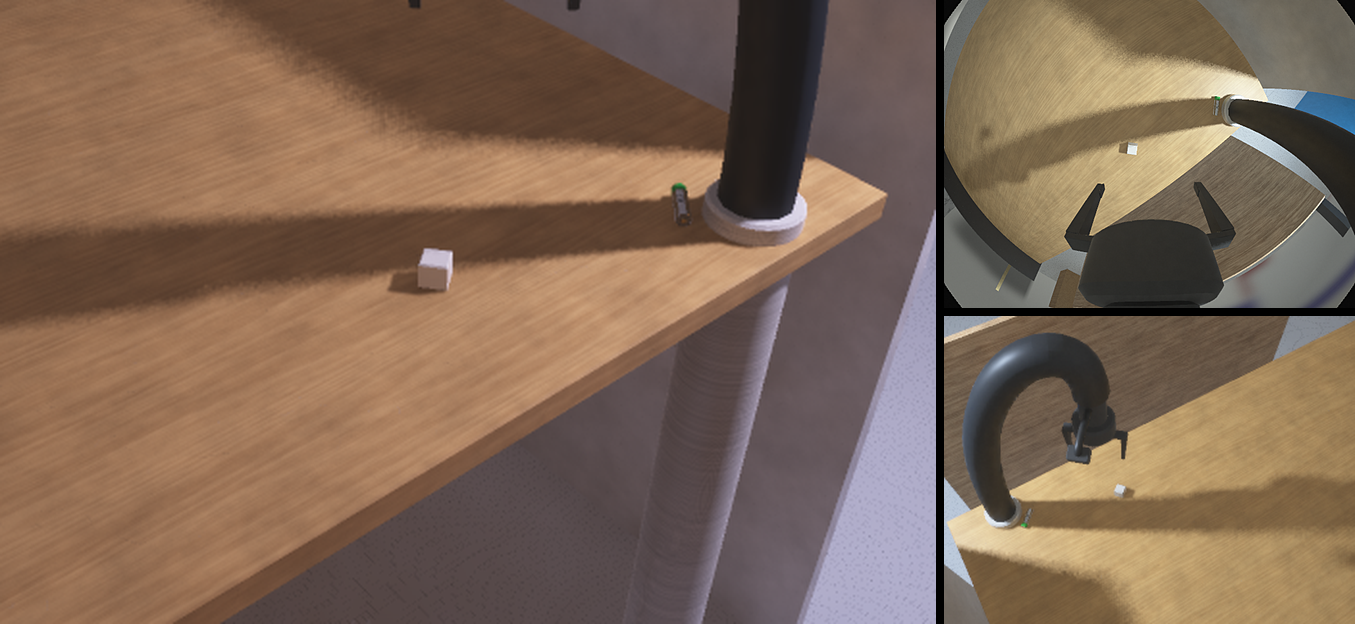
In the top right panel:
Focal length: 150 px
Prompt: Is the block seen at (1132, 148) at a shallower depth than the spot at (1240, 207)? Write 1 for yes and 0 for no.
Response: 1

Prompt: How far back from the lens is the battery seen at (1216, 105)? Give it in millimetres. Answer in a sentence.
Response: The battery seen at (1216, 105) is at a depth of 347 millimetres.

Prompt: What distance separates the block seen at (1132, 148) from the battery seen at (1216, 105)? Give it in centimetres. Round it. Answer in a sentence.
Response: The distance separating the block seen at (1132, 148) and the battery seen at (1216, 105) is roughly 24 centimetres.

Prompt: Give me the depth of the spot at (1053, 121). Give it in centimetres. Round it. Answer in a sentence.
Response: The spot at (1053, 121) lies at roughly 36 centimetres from the camera.

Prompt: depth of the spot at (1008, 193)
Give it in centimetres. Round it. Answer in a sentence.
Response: The z-distance from the camera to the spot at (1008, 193) is 45 centimetres.

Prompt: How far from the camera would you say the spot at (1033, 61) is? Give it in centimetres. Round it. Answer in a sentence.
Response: The z-distance from the camera to the spot at (1033, 61) is 29 centimetres.

